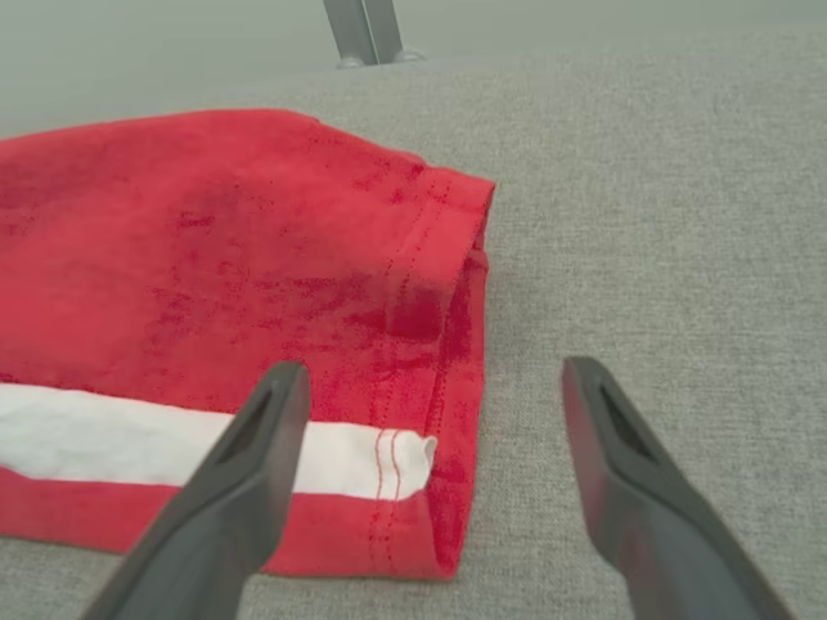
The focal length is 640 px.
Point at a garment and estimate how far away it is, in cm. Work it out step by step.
Location: (63, 290)
Opposite edges: (33, 539), (92, 125)
Apparent size = √((92 - 33)² + (539 - 125)²) = 418 px
Real size ≈ 12.5 cm
Distance = focal length × real size / apparent size = 640 × 12.5 / 418 = 19.1 cm
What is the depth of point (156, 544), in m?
0.072
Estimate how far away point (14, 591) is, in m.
0.189
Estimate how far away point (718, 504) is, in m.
0.162
